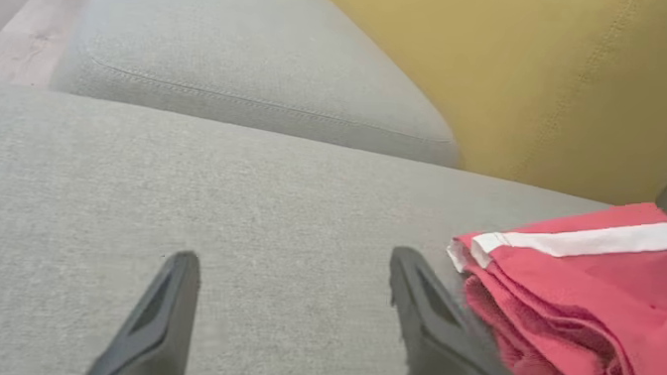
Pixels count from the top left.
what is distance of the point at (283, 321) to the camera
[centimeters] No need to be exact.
23cm or so.
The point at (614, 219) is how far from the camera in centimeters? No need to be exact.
That's 32cm.
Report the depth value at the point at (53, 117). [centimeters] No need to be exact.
The point at (53, 117) sits about 33cm away.
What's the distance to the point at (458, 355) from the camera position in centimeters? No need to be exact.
I'd estimate 8cm.
